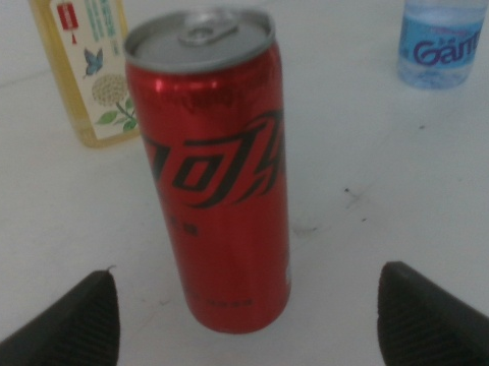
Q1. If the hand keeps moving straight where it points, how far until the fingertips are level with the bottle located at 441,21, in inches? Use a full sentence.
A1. Depth-wise, along the approach, the bottle located at 441,21 lies in front of the fingers by 11.2 inches.

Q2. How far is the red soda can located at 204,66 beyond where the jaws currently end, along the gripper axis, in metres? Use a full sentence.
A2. The remaining forward travel before the fingers are even with the red soda can located at 204,66 is 0.050 metres.

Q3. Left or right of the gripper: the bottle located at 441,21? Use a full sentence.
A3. To center on the bottle located at 441,21, the arm must translate right.

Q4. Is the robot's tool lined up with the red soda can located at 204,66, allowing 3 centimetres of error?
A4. no

